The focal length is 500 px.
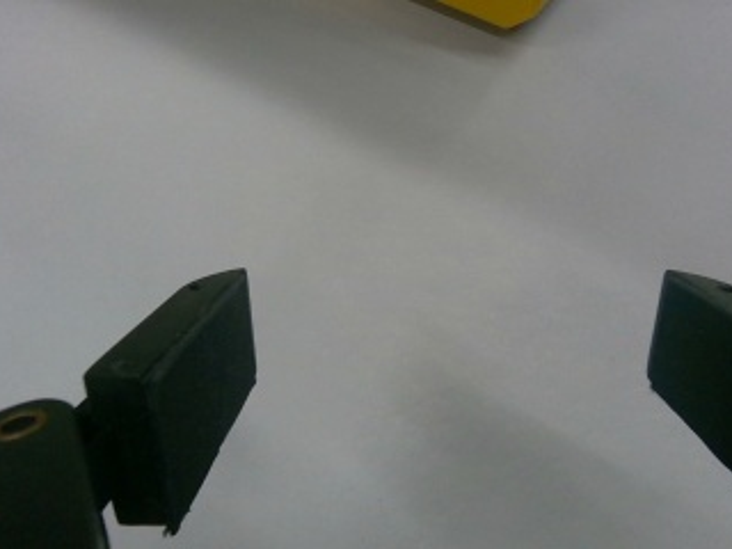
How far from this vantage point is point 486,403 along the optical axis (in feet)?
0.47

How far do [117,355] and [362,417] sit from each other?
8.7 centimetres

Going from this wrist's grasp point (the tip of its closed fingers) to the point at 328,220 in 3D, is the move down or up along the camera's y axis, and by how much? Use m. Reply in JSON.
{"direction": "up", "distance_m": 0.025}

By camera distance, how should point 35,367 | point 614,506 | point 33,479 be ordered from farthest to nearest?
point 35,367
point 614,506
point 33,479

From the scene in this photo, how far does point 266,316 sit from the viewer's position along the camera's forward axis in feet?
0.53

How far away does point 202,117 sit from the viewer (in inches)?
7.85

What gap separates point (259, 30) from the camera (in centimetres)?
22.2

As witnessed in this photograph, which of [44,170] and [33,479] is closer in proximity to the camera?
[33,479]

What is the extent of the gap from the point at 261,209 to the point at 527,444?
0.12 meters

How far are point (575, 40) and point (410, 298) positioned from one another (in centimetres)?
14.9

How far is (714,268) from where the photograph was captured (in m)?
0.16

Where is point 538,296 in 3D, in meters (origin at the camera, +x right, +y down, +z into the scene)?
(0.057, 0.007, 0.160)

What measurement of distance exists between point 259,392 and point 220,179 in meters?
0.08

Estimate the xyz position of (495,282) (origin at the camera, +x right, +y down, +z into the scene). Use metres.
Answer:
(0.043, 0.003, 0.163)

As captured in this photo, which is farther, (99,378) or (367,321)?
(367,321)

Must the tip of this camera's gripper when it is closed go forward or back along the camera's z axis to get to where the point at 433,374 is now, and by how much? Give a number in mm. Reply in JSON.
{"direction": "forward", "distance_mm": 38}

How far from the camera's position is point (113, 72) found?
212 millimetres

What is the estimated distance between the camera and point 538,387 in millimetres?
146

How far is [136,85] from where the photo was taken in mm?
208

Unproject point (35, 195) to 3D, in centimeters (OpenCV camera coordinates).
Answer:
(-11.6, -2.8, 18.4)

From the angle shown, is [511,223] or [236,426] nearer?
[236,426]

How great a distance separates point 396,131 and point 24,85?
0.15 m

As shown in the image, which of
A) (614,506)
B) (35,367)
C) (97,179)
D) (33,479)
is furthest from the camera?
(97,179)

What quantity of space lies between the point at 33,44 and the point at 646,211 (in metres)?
0.26

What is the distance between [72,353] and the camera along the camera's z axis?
15.6 cm

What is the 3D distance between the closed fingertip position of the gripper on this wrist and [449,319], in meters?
0.05

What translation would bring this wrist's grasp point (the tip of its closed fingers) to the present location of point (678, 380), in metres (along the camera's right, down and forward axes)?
(0.040, 0.013, -0.024)
